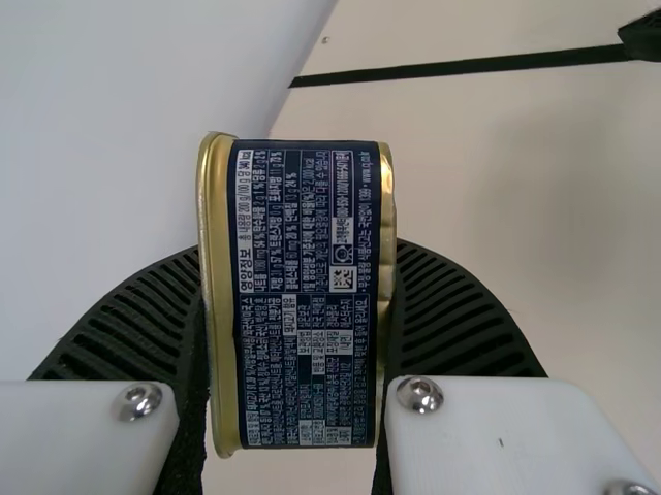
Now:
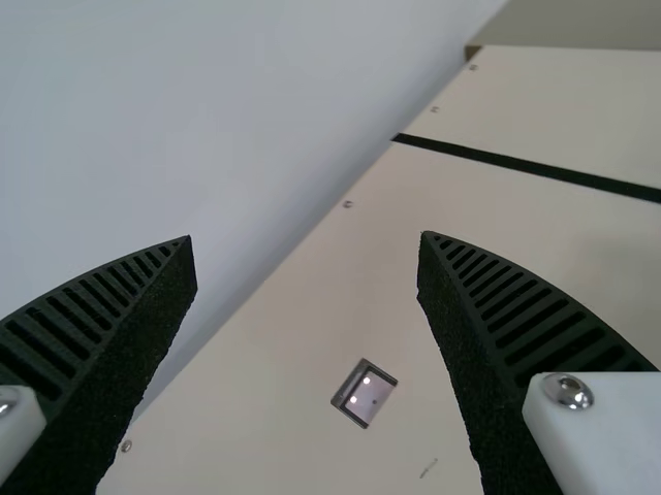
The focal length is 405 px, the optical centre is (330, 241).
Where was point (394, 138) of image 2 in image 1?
[290, 84]
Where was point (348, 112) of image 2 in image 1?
[234, 71]
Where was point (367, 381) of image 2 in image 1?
hidden
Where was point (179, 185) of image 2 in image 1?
[65, 204]
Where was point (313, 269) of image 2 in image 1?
hidden
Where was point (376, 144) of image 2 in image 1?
[278, 96]
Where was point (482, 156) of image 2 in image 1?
[382, 73]
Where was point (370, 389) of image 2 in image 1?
hidden
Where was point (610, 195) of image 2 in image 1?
[516, 72]
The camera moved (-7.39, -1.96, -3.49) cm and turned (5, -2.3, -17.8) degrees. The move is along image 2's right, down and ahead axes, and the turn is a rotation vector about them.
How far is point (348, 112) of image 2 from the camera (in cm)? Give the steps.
Same point in image 1: (234, 71)
Lens distortion: small
Corrected for the turn = (234, 71) rotated by (-5, 2.3, 17.8) degrees = (303, 94)
Shift in x = 303 - 348 = -45 px
Pixels from centre = 303 - 330 = -27 px
Depth = (focal length × move right - pixels from centre × move ahead) / shift = (405 × (-7.39) - (-27) × (-3.49)) / (-45) = (-2992.95 - 94.23) / (-45) = -3087.18 / (-45) = 68.6 cm
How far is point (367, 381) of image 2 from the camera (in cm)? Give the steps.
Same point in image 1: hidden, so can't triangulate
Depth by eye ≈ 44.7 cm
